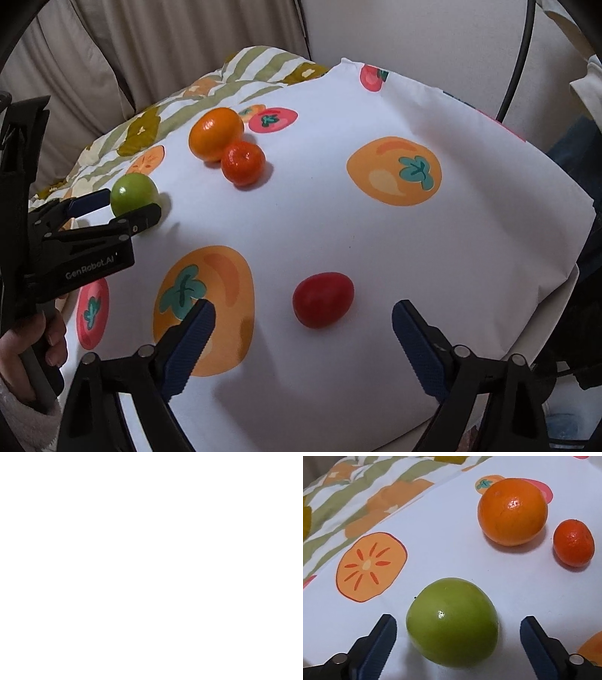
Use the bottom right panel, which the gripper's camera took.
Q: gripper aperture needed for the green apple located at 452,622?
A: about 49 millimeters
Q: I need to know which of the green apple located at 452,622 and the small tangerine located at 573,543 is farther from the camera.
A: the small tangerine
